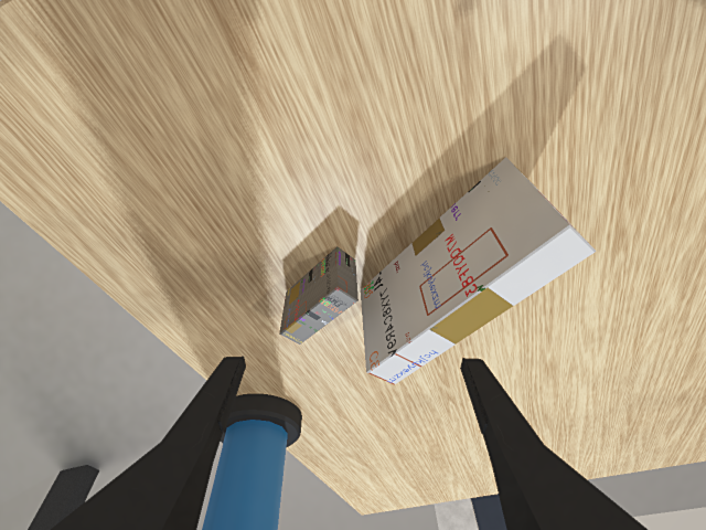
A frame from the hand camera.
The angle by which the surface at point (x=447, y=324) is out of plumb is 89 degrees.
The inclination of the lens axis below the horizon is 50 degrees.
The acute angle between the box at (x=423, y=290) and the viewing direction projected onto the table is 41 degrees.
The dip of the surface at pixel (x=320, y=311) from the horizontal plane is 1 degree.
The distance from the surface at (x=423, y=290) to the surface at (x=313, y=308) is 67 millimetres.
